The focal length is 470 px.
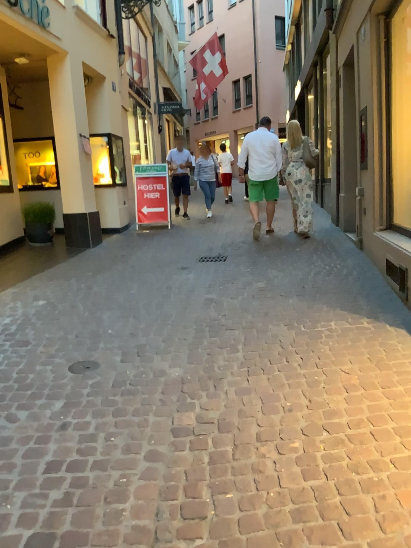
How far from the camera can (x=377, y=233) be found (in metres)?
4.79

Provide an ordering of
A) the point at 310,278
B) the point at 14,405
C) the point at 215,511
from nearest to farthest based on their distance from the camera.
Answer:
the point at 215,511 → the point at 14,405 → the point at 310,278

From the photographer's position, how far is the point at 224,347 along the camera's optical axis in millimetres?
3287

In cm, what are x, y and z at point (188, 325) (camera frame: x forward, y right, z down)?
(377, -14, 41)

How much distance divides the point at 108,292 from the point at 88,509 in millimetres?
3073

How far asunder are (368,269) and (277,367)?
2.33m

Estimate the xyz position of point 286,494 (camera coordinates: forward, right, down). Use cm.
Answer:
(183, 31, 84)

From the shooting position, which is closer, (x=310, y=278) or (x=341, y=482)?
(x=341, y=482)

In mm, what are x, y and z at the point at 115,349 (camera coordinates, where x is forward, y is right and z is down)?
(3349, -636, 533)

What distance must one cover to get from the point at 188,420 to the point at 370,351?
1.25m

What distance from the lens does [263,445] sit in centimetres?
214

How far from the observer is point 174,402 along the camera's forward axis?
2594 mm

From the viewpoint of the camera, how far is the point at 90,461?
212cm

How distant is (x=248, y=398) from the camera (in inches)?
101

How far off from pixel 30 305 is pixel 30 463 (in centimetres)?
254

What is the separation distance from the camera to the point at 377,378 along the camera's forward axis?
260 centimetres

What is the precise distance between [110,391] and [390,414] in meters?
1.50

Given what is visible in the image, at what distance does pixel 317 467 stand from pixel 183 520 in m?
0.58

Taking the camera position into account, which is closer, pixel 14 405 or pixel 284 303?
pixel 14 405

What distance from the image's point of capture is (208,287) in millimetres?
4757

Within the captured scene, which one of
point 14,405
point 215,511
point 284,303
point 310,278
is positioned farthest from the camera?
point 310,278

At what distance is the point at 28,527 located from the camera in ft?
5.72
